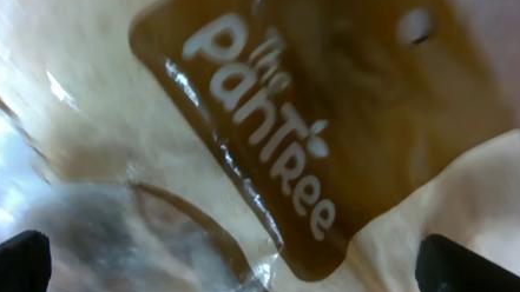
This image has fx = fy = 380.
1. Which vertical adjustment, up or down in the camera picture, aims the jaws straight at the bag located at 215,138?
up
2. Estimate how far the bag located at 215,138 sits to the left or right of the gripper tips. (Unit: millimetres)
6 left
3. How far does the camera sit from the bag located at 215,138 in millimetres? Just the number.
103
